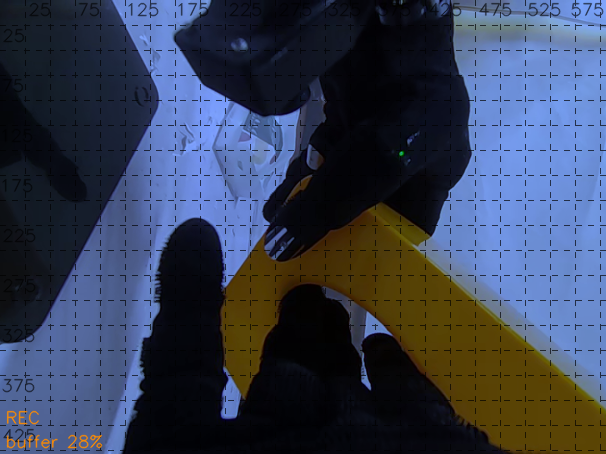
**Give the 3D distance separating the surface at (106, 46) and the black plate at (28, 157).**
7.3 cm.

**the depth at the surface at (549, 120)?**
71.2 cm.

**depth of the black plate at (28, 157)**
14.7 cm.

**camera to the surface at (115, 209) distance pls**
23.0 cm.

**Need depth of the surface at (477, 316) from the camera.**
11.6 cm.

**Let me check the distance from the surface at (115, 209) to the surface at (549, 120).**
85.1 cm.

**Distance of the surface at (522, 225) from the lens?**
61.5 cm.

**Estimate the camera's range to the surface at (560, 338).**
51.3 cm.

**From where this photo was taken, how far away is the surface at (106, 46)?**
18.1 cm.

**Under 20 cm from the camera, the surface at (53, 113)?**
Yes.

